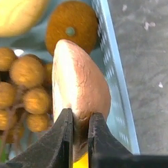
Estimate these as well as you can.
1. How far apart are the spot at pixel (109, 33) and the spot at pixel (111, 124) in real space, point to point in centimeters? Just the number.
10.9
2. Please tell me the depth of the spot at pixel (60, 118) as seen from the camera. In centimeters, please. Just the number.
12.8
3. How far into the scene is the spot at pixel (3, 70), counting from the camera in centimeters? Just the number.
23.5
4. Range to the spot at pixel (17, 37) in centimeters? Just the number.
29.5
5. Give the depth of the spot at pixel (109, 33) relative to the camera. In centimeters, please. Just the number.
21.0
